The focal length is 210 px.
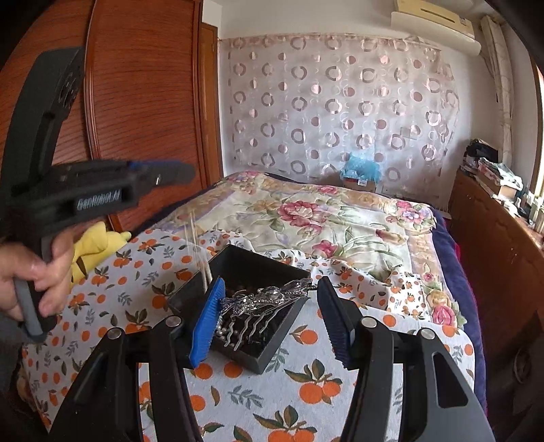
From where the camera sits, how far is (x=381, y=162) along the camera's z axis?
169.3 centimetres

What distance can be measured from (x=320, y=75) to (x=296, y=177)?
107.7 cm

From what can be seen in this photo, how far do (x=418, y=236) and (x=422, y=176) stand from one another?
1.06 meters

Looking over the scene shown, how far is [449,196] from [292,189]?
1618 millimetres

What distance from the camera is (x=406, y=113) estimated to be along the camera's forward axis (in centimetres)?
133.9

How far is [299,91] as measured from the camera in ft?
5.37

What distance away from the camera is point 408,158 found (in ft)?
5.02

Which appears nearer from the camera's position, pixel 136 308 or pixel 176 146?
pixel 136 308

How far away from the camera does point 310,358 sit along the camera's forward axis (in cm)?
20.8

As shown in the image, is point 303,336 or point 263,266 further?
point 263,266

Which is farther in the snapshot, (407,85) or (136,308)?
(407,85)

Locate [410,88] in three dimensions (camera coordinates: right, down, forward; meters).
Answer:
(1.210, -1.225, 1.196)

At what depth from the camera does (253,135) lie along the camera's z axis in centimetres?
204.0

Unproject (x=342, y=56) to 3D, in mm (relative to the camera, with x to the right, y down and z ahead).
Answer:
(635, -1528, 1296)

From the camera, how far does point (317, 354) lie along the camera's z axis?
0.695 feet

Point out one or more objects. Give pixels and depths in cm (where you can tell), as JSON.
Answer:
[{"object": "orange-print cloth", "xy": [306, 401], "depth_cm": 16.4}, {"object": "jewelled hair comb", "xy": [262, 299]}, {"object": "black box", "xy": [273, 343], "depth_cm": 19.3}, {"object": "thin pale strand", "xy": [199, 252]}]

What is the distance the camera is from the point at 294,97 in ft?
5.51

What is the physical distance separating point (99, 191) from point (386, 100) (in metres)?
2.03
